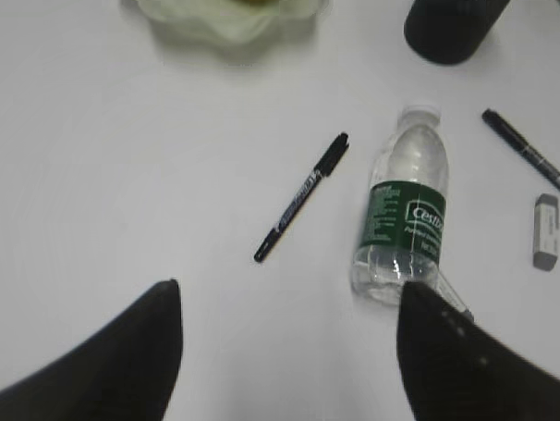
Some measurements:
1. The bottle at pixel column 404, row 218 to the surface at column 456, row 278, how far, in cm?
8.7 cm
2. How far off is the bottle at pixel column 404, row 218 from whoever took this picture, in cm?
32.8 cm
3. What's the camera depth reading for the surface at column 249, row 25, in cm?
44.7 cm
